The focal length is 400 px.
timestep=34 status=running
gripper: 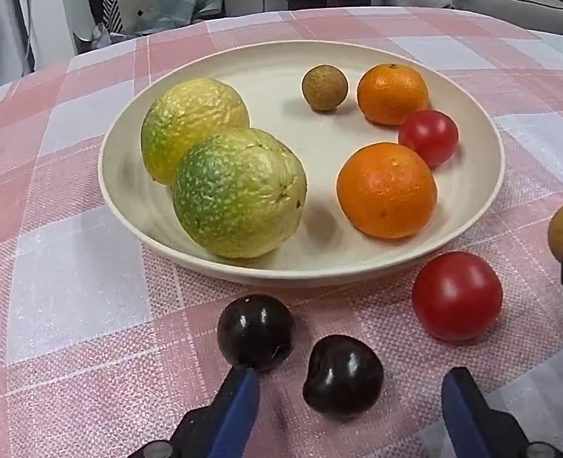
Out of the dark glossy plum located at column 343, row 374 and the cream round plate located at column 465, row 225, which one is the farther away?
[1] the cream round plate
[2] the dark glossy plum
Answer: 1
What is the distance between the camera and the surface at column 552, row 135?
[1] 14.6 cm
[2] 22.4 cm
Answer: 2
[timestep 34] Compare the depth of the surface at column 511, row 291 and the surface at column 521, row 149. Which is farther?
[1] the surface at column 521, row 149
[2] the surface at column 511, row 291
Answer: 1
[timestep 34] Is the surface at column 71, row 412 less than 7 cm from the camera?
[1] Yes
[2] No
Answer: 2
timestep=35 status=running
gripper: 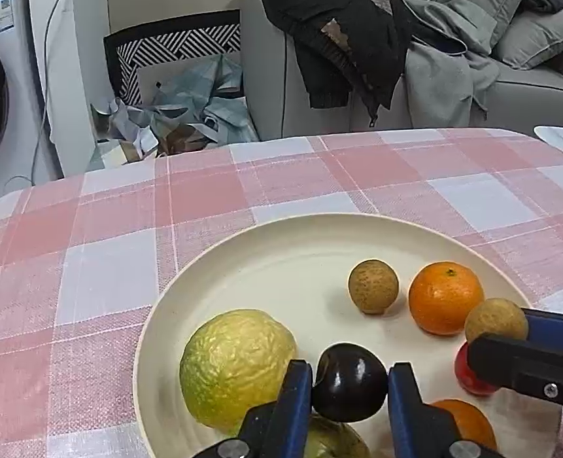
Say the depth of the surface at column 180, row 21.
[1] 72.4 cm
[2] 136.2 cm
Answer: 2
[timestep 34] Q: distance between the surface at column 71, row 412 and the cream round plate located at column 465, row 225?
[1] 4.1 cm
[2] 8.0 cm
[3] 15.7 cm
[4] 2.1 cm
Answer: 3
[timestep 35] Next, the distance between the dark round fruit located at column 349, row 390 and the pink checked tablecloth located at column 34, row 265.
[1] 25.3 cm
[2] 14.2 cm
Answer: 1
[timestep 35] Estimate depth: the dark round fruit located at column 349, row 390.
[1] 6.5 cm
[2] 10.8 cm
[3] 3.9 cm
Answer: 2
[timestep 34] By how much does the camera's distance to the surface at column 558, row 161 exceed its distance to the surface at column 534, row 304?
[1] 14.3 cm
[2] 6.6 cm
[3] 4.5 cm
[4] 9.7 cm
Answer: 2
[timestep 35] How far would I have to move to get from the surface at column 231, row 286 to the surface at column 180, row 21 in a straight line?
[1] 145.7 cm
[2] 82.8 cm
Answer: 1
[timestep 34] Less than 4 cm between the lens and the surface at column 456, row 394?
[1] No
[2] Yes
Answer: 1
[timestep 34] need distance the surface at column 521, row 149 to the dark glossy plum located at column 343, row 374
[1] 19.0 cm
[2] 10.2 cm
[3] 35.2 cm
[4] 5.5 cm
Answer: 1
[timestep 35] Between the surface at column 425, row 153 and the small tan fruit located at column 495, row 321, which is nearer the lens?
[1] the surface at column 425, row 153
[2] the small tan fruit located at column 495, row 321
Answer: 2
